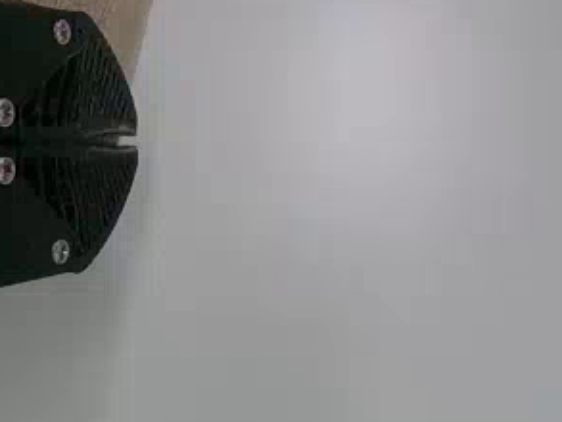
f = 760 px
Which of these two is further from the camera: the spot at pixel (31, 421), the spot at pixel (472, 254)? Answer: spot at pixel (472, 254)
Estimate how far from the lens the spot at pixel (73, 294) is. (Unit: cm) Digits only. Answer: 22.7
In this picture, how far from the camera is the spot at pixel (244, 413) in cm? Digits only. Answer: 24.5
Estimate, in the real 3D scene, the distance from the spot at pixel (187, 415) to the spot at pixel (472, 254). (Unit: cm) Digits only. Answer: 15.0
